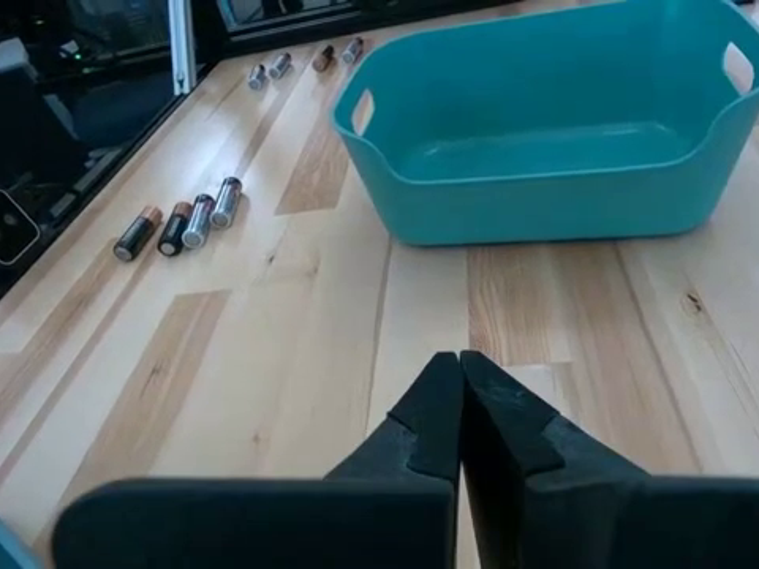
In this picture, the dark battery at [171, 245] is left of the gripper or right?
Left
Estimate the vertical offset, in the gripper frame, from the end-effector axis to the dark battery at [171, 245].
Down 3.7 cm
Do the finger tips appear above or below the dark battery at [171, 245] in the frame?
Below
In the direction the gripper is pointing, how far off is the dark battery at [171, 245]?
23.5 cm
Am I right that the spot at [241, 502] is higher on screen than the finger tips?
No
